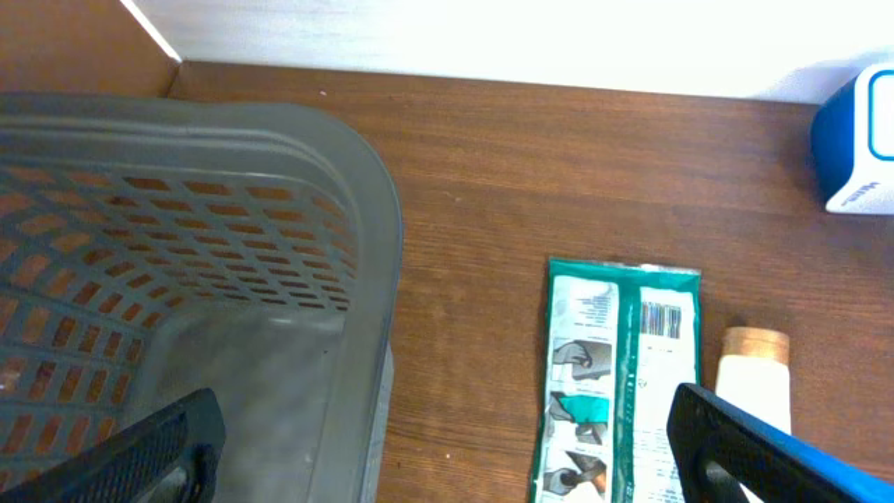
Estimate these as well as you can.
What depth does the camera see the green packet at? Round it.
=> That's 42 centimetres.
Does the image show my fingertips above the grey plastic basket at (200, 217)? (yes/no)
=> No.
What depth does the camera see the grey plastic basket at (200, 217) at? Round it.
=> That's 27 centimetres.
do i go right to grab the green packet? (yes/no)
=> Yes.
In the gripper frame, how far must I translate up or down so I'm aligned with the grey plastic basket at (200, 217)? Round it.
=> Move 3 centimetres down.
